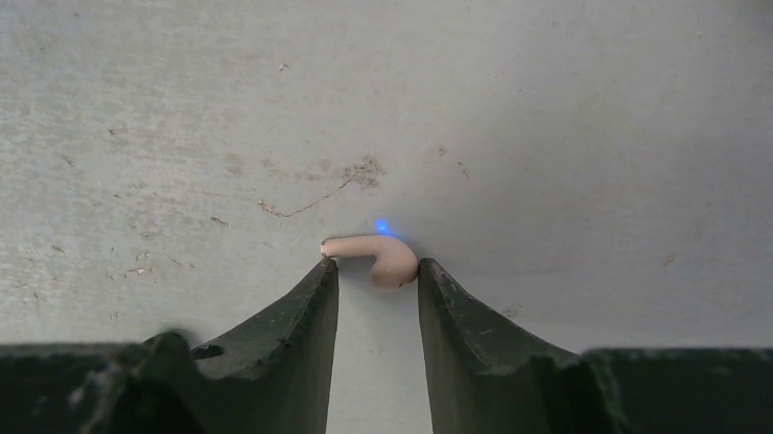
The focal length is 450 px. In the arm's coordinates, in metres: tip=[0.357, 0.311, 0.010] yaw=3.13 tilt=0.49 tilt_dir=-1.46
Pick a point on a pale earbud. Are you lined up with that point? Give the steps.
Pale earbud: at (378, 259)
Where the gripper would land: (375, 265)
Error right in the image ≈ 0.001 m
Error up in the image ≈ 0.002 m
Image right, in the arm's axes = (cos(yaw), sin(yaw)) = (cos(3.13), sin(3.13)) = (-1.000, 0.012)
Image up, in the arm's axes = (-sin(yaw), cos(yaw)) = (-0.012, -1.000)
Move = error right × image right + error up × image up = 0.001 × (-1.000, 0.012) + 0.002 × (-0.012, -1.000) = (-0.001, -0.002) m
Goal = tip + move = (0.357, 0.311) + (-0.001, -0.002) = (0.356, 0.309) m
Distance to move = √((-0.001)² + (-0.002)²) = 0.002 m
Lined up (within 0.02 m)? 0.002 < 0.02, so yes
